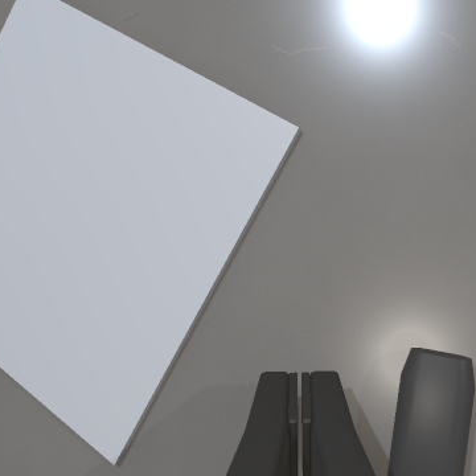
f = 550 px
Q1. distance left right from fingers to the tile at pixel (87,213)?
A1. left 2.4 in

Q2. how far is the USB stick at pixel (433,414) away from the gripper tips
A2. 1.2 in

Q3. Still short of the spot at pixel (241,17) after the jaws advance 1 in straight ahead?
A3. yes

Q4. Operator here: in the gripper camera, should I jog up or down to aim at the tile at pixel (87,213)?
A4. up

